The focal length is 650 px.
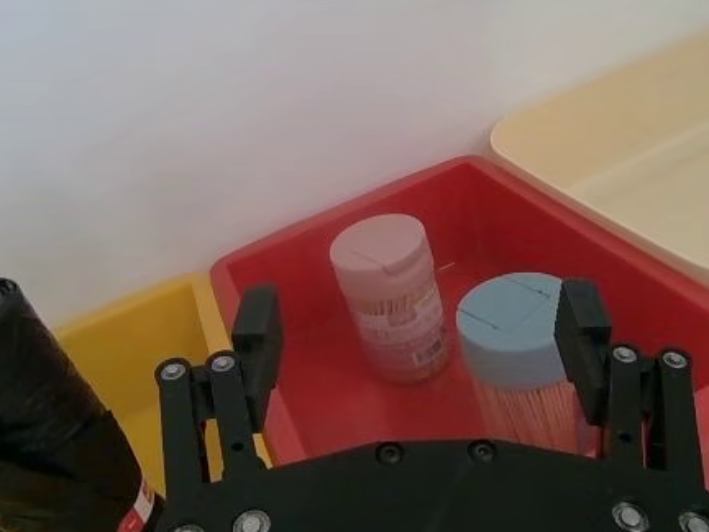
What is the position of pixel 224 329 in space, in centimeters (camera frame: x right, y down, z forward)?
(-6.8, 3.3, 34.7)

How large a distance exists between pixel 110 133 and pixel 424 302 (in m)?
0.188

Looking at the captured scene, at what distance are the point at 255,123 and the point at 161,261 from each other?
0.097 metres

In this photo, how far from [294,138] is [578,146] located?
222 mm

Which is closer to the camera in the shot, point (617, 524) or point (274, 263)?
point (617, 524)

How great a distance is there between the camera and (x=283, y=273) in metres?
0.404

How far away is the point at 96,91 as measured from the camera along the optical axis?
1.106 ft

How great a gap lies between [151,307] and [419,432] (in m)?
0.168

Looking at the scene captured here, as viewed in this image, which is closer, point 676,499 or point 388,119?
point 676,499

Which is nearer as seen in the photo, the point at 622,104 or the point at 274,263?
the point at 274,263

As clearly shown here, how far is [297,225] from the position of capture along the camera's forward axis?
40.7cm

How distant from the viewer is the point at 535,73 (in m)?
0.449

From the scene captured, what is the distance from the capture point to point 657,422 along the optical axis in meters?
0.137

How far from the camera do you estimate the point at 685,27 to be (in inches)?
19.27

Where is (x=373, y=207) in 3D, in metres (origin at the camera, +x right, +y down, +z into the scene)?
(0.013, -0.037, 0.413)

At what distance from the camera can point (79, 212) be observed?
1.162ft

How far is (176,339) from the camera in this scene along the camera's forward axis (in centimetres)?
39.2
